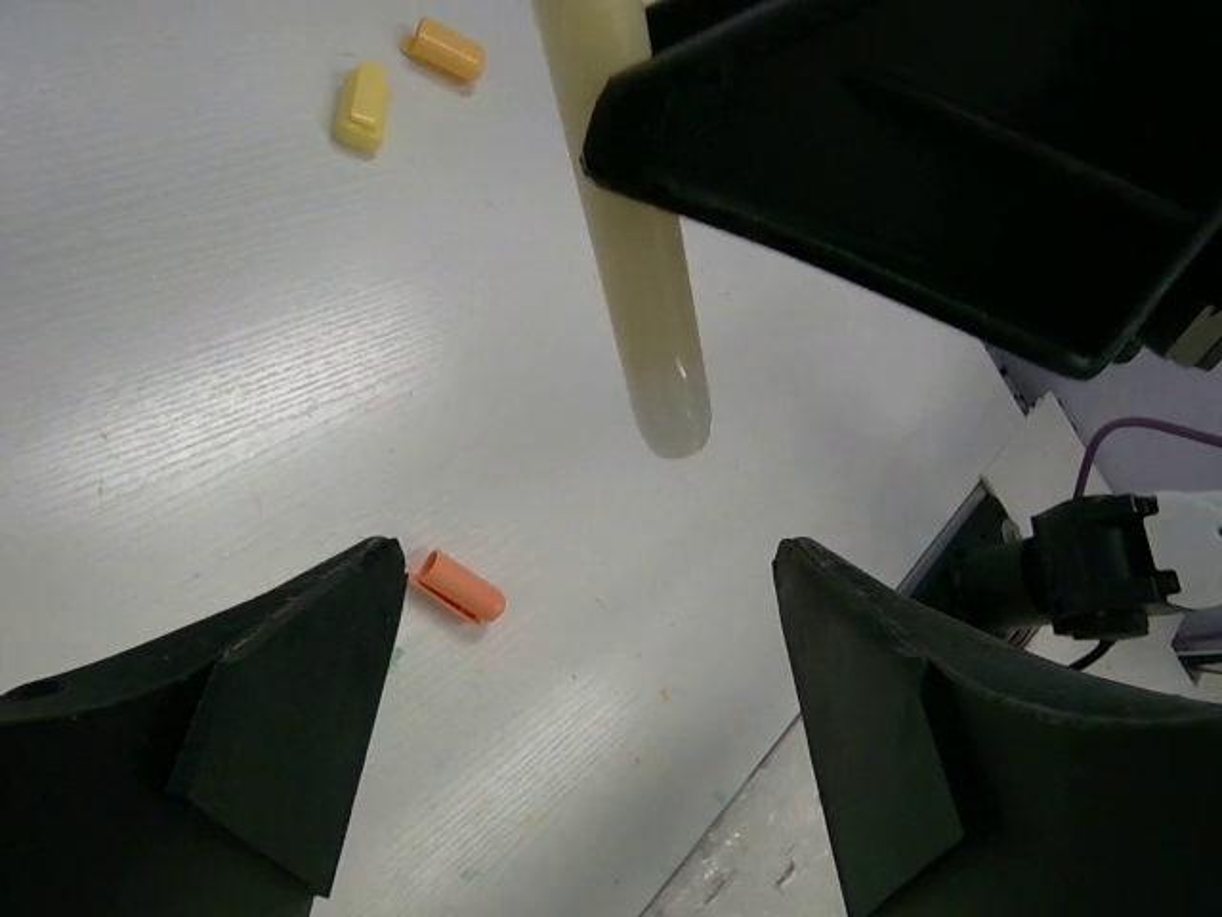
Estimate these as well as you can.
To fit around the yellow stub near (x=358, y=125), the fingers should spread 1 inch.
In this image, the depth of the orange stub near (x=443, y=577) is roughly 13 inches.
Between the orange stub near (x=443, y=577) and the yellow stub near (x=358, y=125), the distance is 9 inches.
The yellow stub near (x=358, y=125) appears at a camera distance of 15 inches.
